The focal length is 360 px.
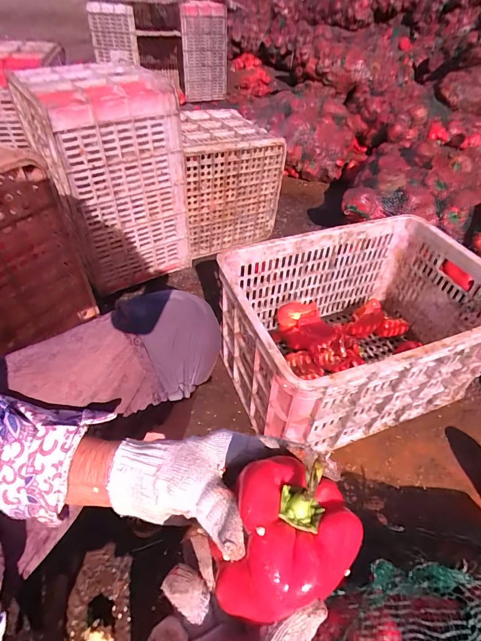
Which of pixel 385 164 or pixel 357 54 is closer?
pixel 385 164

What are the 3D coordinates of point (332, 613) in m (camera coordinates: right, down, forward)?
(0.114, 0.361, 0.444)

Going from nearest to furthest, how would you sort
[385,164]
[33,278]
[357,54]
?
[33,278] < [385,164] < [357,54]

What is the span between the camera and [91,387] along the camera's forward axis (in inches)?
13.41

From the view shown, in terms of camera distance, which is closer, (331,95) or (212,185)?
(212,185)

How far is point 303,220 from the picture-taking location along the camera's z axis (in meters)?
1.360

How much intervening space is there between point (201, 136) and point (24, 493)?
36.89 inches

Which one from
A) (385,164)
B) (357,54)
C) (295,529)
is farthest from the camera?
(357,54)

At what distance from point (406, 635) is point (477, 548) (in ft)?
0.740

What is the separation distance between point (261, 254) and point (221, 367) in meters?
0.292

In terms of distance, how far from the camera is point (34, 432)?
0.949ft

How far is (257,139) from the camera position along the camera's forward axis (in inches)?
39.66

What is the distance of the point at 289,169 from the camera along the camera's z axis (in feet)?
4.990

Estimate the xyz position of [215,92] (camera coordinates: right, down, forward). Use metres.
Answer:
(-0.154, -1.419, 2.213)

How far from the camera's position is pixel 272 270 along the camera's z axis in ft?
2.582

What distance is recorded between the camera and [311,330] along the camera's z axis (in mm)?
897

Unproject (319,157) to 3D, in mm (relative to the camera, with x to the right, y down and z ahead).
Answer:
(326, -674, 1476)

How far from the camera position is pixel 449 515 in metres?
0.631

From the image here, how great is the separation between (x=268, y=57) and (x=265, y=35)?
135 mm

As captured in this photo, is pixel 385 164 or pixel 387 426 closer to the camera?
pixel 387 426

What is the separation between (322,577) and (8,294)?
0.579m

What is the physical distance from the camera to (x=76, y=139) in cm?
71.2

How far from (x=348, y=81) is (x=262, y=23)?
735 millimetres
